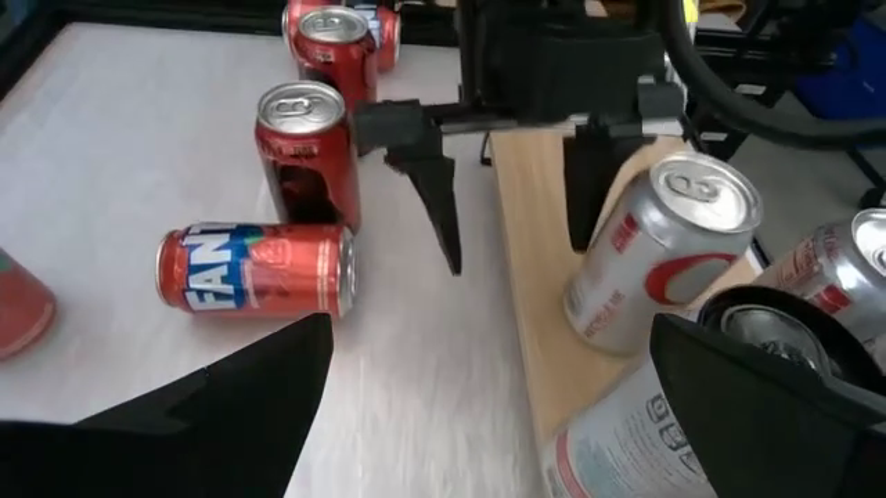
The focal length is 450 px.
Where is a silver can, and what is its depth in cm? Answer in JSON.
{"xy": [674, 235], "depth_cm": 21.2}
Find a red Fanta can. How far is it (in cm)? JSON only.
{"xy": [25, 296], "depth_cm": 27.8}
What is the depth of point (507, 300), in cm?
36.2
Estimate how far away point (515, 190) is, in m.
0.376
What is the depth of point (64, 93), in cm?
44.3
